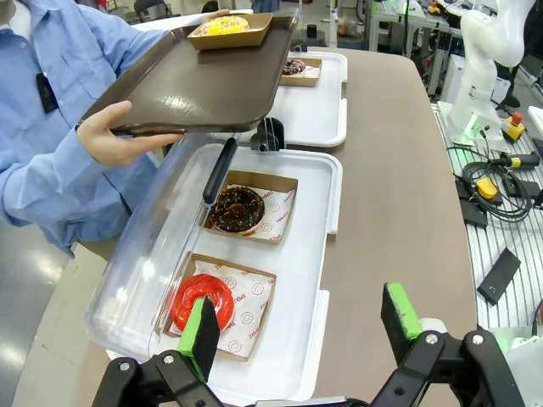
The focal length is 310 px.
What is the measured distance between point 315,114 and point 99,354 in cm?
68.4

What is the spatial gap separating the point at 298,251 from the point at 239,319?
0.477 ft

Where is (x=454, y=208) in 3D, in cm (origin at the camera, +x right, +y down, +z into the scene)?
(39.1, -0.4, 55.6)

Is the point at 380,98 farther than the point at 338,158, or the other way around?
the point at 380,98

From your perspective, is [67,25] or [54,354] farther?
[54,354]

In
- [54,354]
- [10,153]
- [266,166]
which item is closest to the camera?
[10,153]

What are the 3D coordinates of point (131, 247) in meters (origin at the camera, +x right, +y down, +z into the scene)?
(-0.218, 0.060, 0.467)

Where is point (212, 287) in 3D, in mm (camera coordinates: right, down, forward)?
(-75, 111, 426)

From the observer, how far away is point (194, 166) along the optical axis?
59.6 centimetres

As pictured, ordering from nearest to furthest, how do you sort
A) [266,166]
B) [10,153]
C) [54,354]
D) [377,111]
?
[10,153]
[266,166]
[377,111]
[54,354]

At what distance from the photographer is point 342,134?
66.0 cm

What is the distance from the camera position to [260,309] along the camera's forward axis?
41.9 cm

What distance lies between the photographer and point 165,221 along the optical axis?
1.664 feet

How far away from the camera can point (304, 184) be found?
57.6 cm

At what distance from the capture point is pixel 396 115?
77.4 cm

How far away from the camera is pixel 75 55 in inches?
17.29

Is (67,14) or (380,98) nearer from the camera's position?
(67,14)

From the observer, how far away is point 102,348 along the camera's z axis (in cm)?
38.2

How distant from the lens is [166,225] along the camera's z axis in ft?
1.65

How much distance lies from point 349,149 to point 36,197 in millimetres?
615

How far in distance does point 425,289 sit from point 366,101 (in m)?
0.58

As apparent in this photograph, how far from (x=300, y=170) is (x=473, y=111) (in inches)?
27.74

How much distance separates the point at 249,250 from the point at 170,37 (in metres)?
0.47
